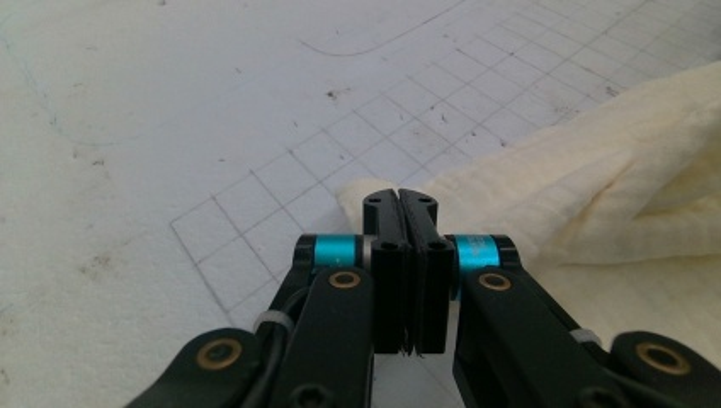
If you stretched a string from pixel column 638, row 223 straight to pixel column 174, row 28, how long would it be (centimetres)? Approximately 26.5 cm.
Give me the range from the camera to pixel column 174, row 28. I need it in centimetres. Approximately 23.2 cm.
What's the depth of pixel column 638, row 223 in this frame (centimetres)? Approximately 12.2 cm.
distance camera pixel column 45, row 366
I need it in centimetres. Approximately 12.0 cm.
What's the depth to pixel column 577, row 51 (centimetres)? Approximately 21.2 cm.
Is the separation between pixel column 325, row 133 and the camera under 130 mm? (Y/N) N.
